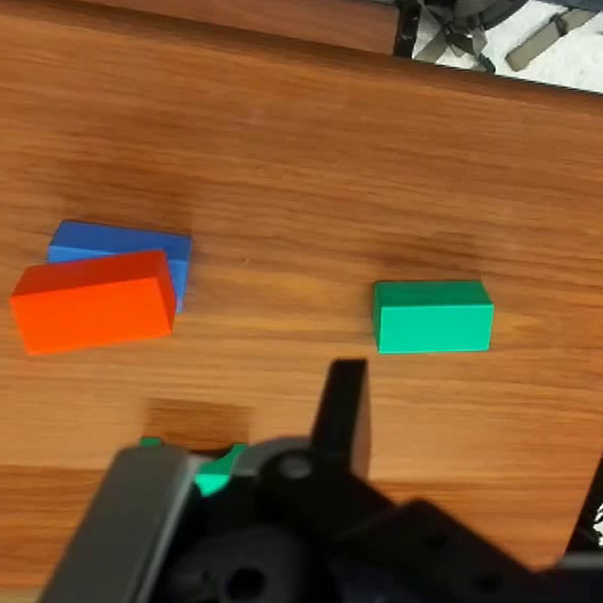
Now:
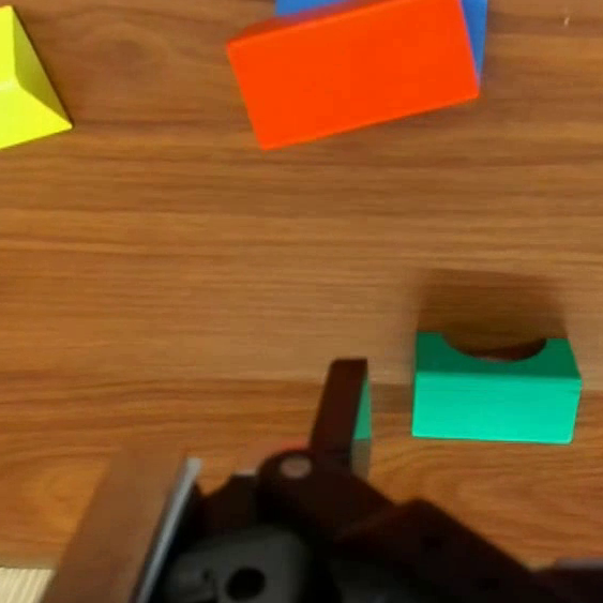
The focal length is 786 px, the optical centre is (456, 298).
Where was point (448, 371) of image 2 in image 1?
hidden
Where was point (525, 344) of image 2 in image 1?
[220, 447]
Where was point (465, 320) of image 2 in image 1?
[177, 430]
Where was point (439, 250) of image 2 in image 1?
[160, 386]
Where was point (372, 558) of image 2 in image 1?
on the gripper
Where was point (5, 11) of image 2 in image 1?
out of view
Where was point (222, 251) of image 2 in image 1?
out of view
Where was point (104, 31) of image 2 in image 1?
out of view
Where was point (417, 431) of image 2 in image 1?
hidden
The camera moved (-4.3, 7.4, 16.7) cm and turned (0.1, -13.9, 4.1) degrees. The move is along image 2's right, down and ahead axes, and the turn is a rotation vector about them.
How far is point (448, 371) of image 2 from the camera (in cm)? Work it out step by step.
In image 1: hidden, so can't triangulate
Estimated depth ≈ 27.6 cm
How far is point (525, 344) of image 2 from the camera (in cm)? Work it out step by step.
In image 1: (220, 447)
Lens distortion: small
Without the rotation = (220, 447) rotated by (-0.1, 13.9, -4.1) degrees = (428, 452)
Disparity in y = 452 - 344 = 108 px
Pixels from centre = 452 - 298 = 154 px
Depth = (focal length × move down - pixels from centre × move ahead) / disparity = (786 × 7.4 - 154 × 16.7) / 108 = (5816.4 - 2571.8) / 108 = 3244.6 / 108 = 30.0 cm
